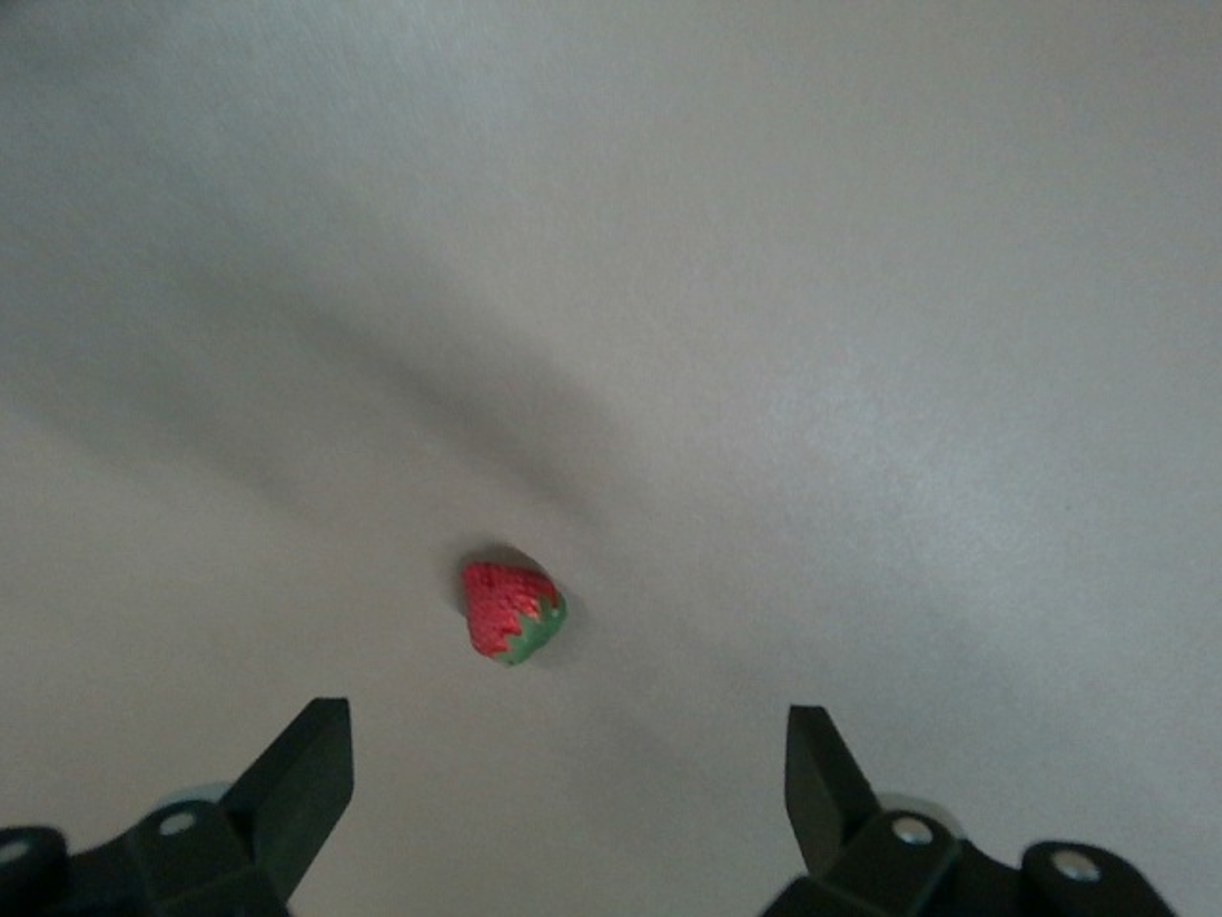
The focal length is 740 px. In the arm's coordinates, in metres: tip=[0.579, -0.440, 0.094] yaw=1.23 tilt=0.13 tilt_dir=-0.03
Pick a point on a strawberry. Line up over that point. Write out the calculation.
Strawberry: at (516, 606)
Spot straight below the gripper: (575, 587)
Gap right in the picture ≈ -0.018 m
Gap up in the picture ≈ 0.003 m
Picture right, in the arm's axes = (cos(yaw), sin(yaw)) = (cos(1.23), sin(1.23)) = (0.334, 0.942)
Picture up, in the arm's axes = (-sin(yaw), cos(yaw)) = (-0.942, 0.334)
Move = gap right · picture right + gap up · picture up = -0.018 · (0.334, 0.942) + 0.003 · (-0.942, 0.334) = (-0.009, -0.016) m
Goal = tip + move = (0.579, -0.440) + (-0.009, -0.016) = (0.570, -0.456) m
Length of the move = √((-0.009)² + (-0.016)²) = 0.018 m
Lined up to begin with (within 0.02 m)? 0.018 < 0.02, so yes
